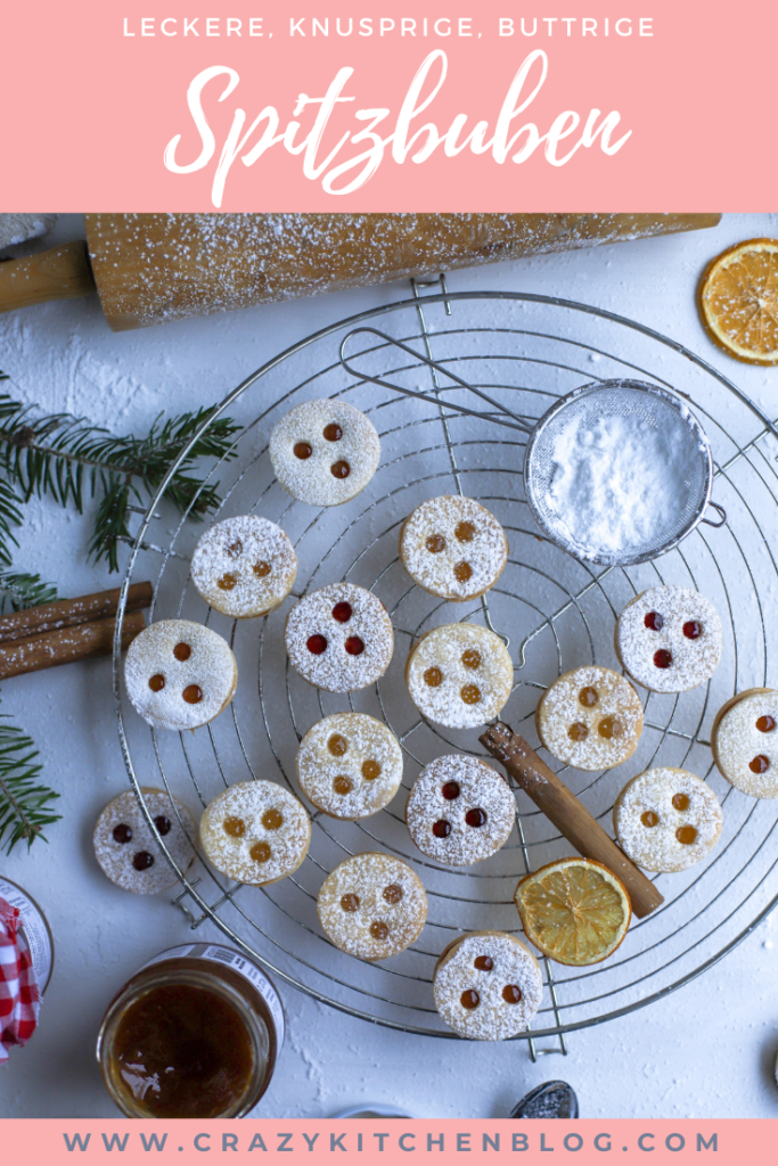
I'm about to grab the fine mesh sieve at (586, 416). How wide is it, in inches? 3.0 inches
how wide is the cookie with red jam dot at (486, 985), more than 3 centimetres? yes
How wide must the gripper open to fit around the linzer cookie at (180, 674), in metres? 0.050 metres
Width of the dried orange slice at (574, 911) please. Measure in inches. 2.0 inches
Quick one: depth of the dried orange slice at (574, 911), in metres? 0.495 metres
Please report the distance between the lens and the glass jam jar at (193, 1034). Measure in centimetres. 47.3 centimetres
